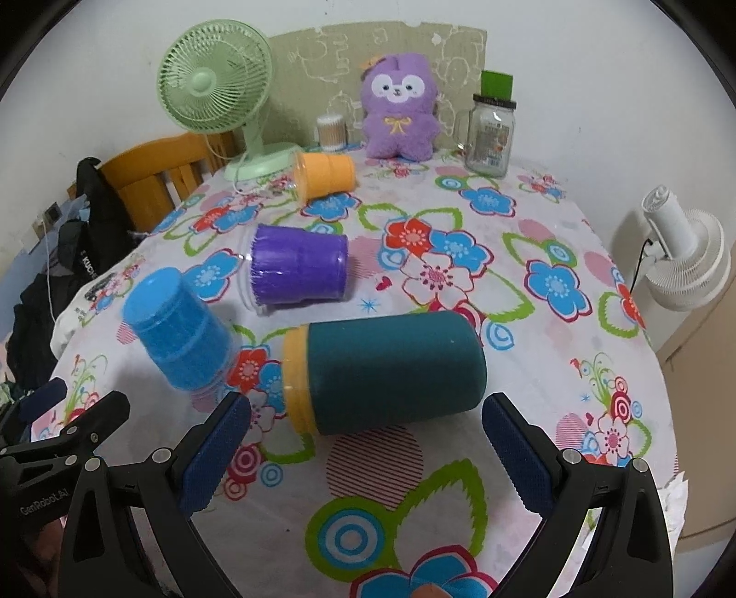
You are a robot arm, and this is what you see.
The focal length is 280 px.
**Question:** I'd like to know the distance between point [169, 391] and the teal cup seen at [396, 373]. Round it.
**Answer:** 19 cm.

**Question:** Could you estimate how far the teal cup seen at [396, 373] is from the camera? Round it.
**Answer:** 14 cm.

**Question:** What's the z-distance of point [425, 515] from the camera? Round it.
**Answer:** 13 cm.

